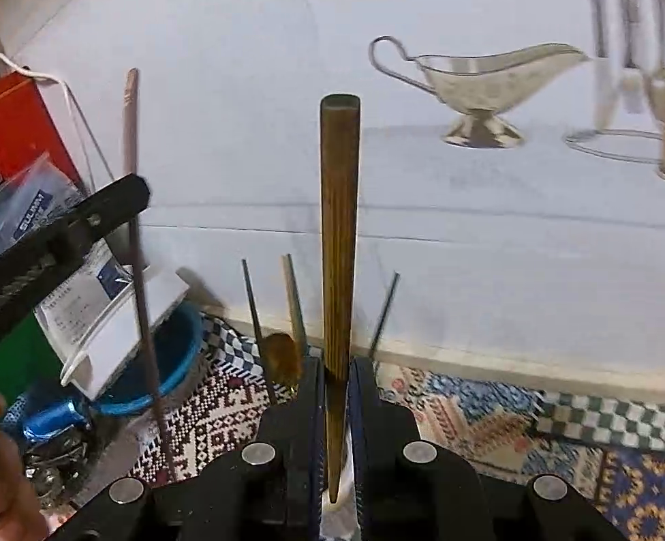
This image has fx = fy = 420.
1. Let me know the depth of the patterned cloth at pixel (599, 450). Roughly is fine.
300 mm
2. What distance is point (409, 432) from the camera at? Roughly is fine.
88 mm
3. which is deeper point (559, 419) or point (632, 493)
point (559, 419)
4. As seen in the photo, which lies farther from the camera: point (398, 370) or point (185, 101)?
point (398, 370)
